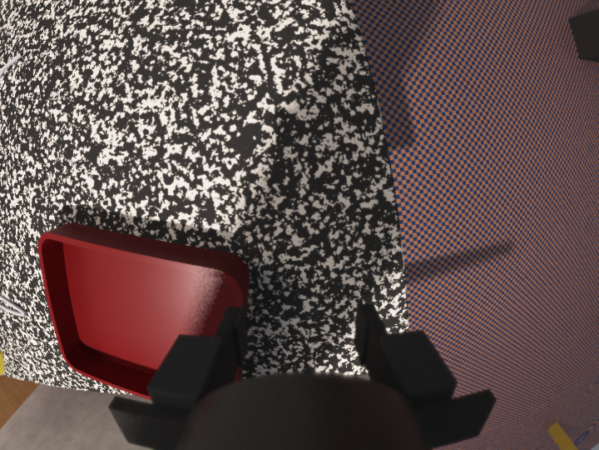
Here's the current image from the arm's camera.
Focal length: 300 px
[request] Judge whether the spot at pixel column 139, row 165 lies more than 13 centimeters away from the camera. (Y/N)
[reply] Y
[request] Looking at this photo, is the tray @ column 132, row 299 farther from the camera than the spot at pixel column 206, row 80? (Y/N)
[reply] Y
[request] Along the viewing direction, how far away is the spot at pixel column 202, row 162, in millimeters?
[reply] Maybe 202 millimeters.
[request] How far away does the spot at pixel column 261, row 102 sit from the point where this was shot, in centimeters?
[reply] The depth is 19.2 centimeters.
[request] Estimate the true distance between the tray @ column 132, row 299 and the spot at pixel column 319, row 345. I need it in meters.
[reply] Roughly 0.171 meters in a straight line.
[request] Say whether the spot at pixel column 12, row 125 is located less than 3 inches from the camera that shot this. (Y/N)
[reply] N
